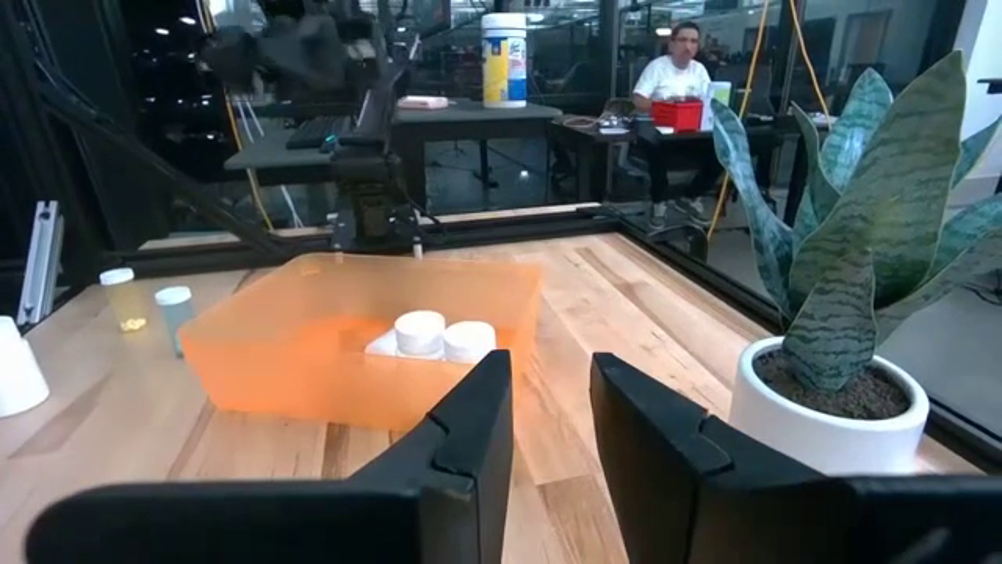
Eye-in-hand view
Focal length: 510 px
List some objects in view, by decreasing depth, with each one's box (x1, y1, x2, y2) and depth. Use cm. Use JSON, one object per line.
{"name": "red box", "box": [651, 100, 703, 132], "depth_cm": 254.4}
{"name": "white round container", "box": [481, 13, 528, 108], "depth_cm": 125.0}
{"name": "small yellow vial", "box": [100, 268, 147, 332], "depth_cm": 50.6}
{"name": "orange plastic bin", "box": [180, 254, 542, 431], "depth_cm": 48.7}
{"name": "white cup", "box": [0, 316, 50, 417], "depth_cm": 39.2}
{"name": "white round container", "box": [395, 310, 446, 357], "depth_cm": 35.4}
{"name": "white round container", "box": [445, 321, 496, 363], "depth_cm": 33.8}
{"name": "white round container", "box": [728, 337, 930, 475], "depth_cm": 25.6}
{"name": "potted snake plant", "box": [712, 52, 1002, 475], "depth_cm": 22.7}

